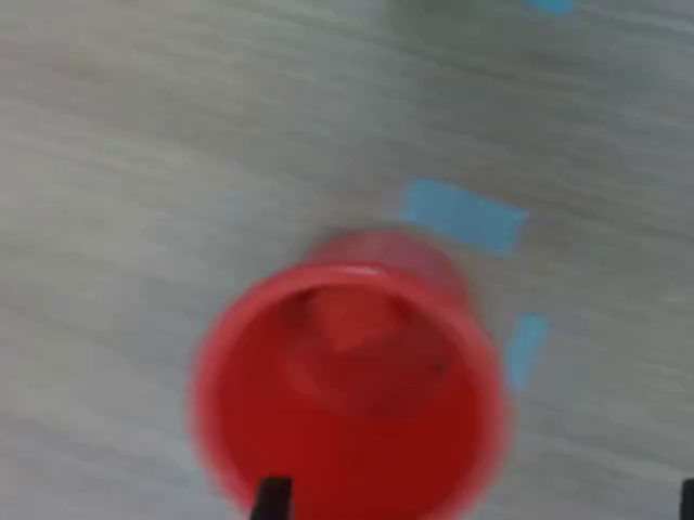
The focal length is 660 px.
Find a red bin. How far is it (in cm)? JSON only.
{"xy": [348, 378], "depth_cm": 26.9}
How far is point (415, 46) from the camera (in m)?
0.233
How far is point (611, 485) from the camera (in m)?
0.271
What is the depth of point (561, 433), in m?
0.268
